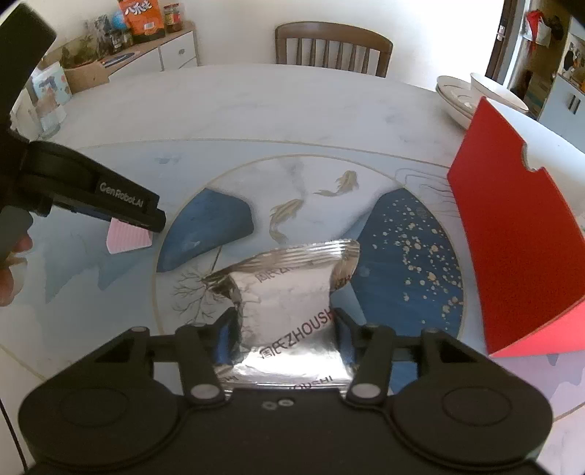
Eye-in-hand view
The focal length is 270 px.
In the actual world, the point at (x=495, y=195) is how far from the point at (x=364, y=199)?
Approx. 4.4 in

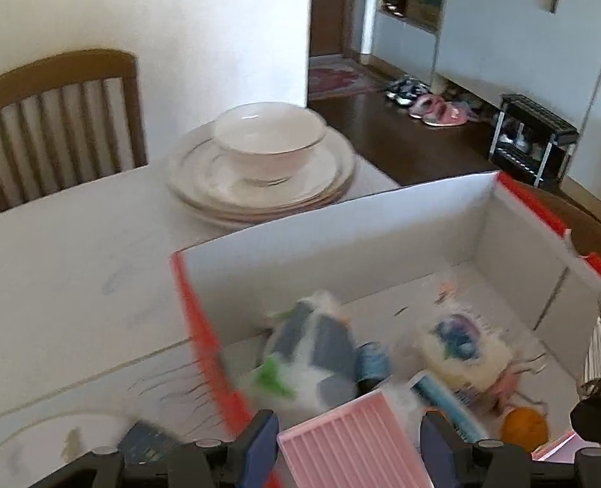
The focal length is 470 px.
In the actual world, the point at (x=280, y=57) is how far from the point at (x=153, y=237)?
Approx. 36.1 in

